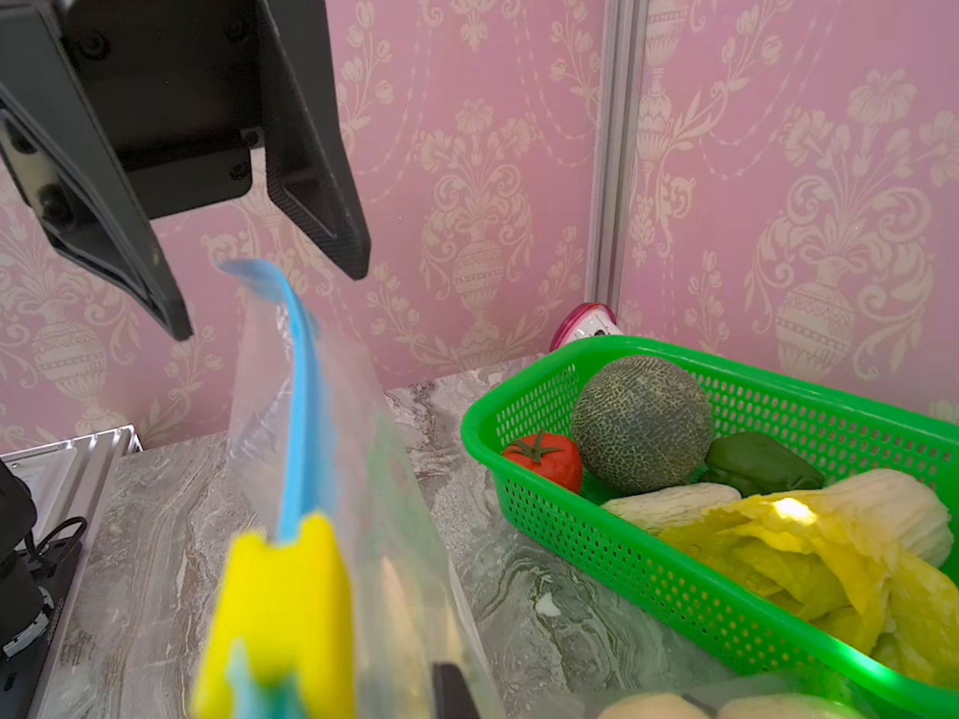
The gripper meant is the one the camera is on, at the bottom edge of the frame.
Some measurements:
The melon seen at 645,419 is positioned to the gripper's right.
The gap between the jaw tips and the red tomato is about 39.6 centimeters.
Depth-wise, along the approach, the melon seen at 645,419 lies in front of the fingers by 32.7 centimeters.
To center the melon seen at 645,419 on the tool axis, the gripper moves 19.9 centimeters to the right and 12.3 centimeters down.
